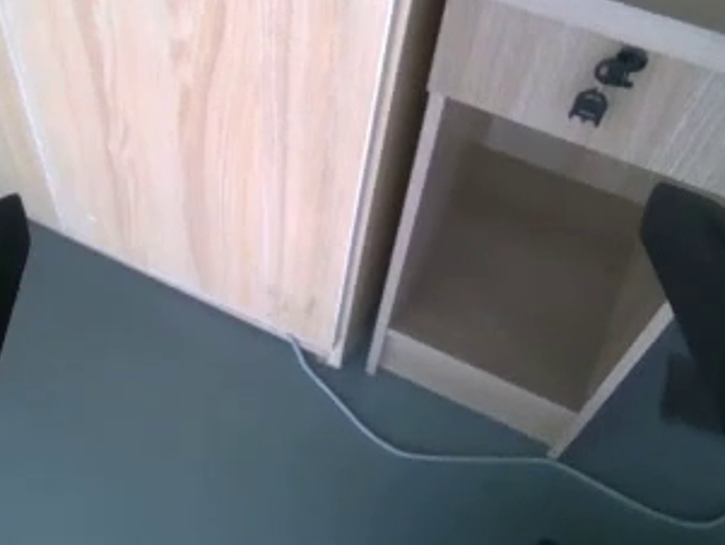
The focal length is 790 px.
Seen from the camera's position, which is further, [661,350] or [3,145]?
[661,350]

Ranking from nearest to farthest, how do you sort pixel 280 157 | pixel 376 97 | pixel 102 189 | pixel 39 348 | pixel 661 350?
1. pixel 376 97
2. pixel 280 157
3. pixel 102 189
4. pixel 39 348
5. pixel 661 350

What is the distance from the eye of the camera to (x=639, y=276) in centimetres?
103.4

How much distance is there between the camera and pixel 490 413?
114.8 cm

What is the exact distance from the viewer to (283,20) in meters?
0.699

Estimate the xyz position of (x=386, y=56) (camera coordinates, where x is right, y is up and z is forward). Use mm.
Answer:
(19, 187, 692)

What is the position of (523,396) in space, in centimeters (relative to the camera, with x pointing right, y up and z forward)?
(20.5, -16.3, 107.4)

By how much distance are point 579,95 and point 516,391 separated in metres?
0.519

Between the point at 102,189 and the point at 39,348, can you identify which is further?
the point at 39,348

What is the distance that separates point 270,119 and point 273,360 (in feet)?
1.555

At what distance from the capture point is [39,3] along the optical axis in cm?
79.1

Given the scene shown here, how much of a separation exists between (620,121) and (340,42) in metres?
0.241

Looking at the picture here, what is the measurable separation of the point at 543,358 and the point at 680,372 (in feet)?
0.930

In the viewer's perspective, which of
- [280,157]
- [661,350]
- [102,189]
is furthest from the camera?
[661,350]

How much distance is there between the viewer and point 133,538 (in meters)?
0.998

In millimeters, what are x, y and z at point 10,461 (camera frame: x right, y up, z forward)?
(-479, -259, 1027)

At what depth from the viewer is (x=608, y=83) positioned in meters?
0.626

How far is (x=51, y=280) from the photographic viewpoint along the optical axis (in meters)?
1.201

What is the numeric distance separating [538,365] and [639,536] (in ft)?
0.855

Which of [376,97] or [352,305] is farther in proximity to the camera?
[352,305]

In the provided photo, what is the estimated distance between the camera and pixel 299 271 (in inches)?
38.36

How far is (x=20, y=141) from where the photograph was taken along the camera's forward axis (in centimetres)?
99.4

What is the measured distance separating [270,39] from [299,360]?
22.60 inches
